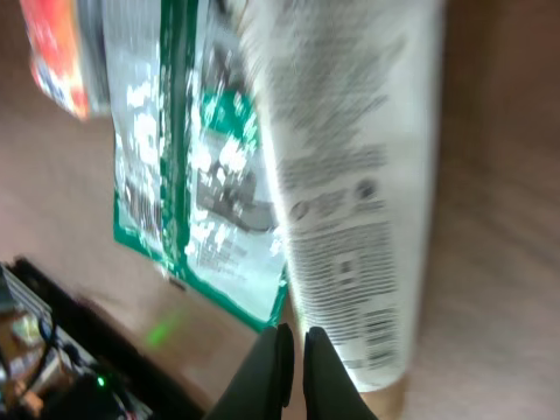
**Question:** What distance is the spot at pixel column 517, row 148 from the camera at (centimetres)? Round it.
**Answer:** 13 centimetres

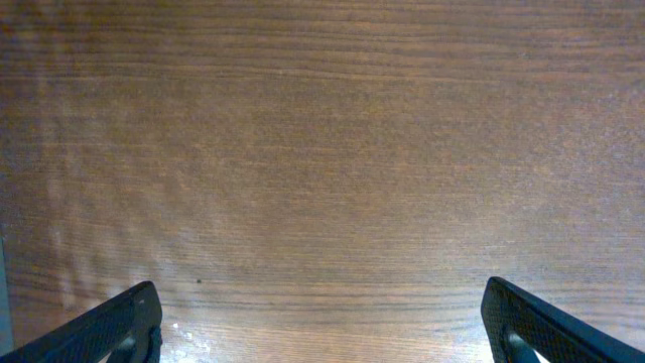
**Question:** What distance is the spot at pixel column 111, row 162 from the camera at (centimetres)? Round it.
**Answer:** 23 centimetres

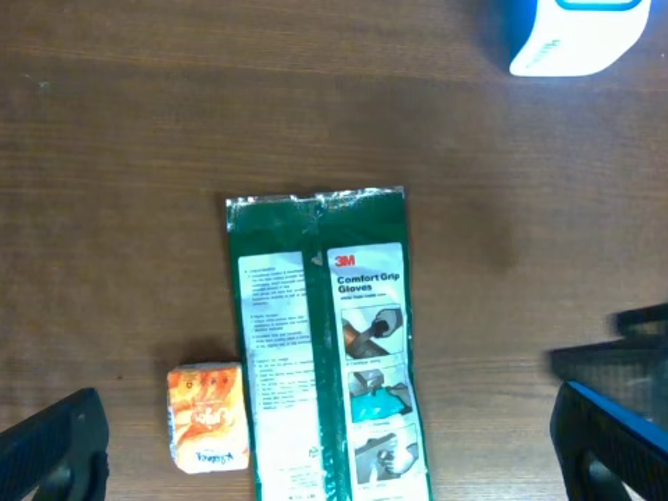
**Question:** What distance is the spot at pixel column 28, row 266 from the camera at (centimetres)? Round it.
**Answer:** 34 centimetres

